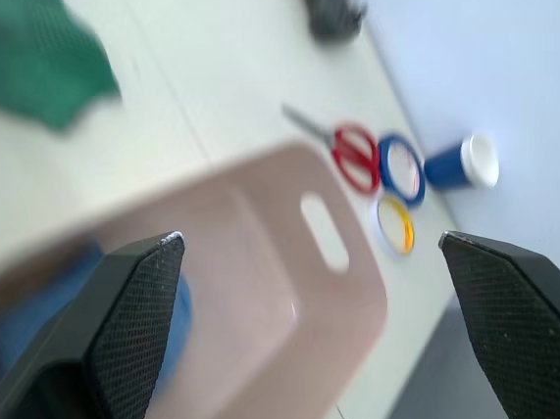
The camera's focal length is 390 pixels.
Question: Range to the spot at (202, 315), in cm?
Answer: 28.8 cm.

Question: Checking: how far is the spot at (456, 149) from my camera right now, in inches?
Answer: 21.4 in.

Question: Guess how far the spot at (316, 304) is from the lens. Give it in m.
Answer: 0.338 m.

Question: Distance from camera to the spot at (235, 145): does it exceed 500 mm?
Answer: No.

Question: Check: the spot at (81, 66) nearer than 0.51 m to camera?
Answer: Yes.

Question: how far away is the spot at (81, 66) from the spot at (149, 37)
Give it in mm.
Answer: 79 mm.

